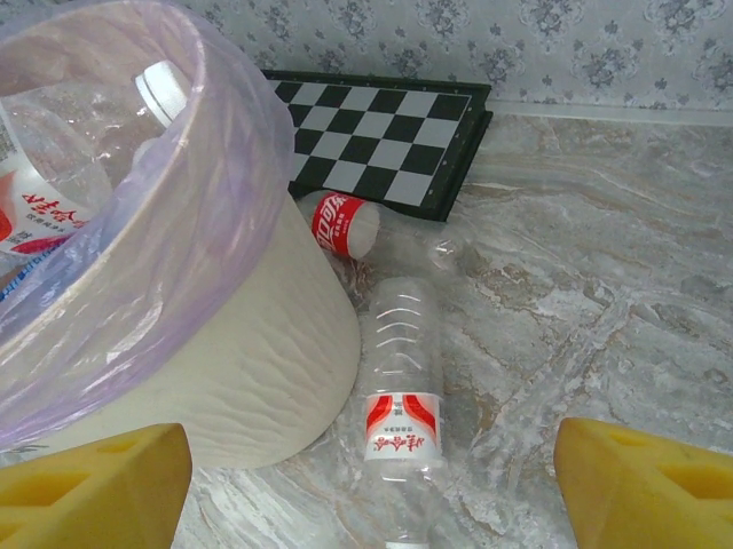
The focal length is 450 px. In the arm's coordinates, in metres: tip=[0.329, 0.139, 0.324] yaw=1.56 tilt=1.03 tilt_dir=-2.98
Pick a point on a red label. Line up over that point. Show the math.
Red label: at (344, 223)
Going straight down, the gripper lands at: (483, 525)
Offset right in the picture: about -0.092 m
Offset up in the picture: about 0.264 m
Picture right, in the arm's axes = (cos(yaw), sin(yaw)) = (cos(1.56), sin(1.56)) = (0.011, 1.000)
Picture up, in the arm's axes = (-sin(yaw), cos(yaw)) = (-1.000, 0.011)
Move = offset right * picture right + offset up * picture up = -0.092 * (0.011, 1.000) + 0.264 * (-1.000, 0.011) = (-0.265, -0.089) m
Goal = tip + move = (0.329, 0.139) + (-0.265, -0.089) = (0.064, 0.050) m
Length of the move = sqrt((-0.265)^2 + (-0.089)^2) = 0.280 m
Lined up to begin with (within 0.02 m)? 0.280 >= 0.02, so no
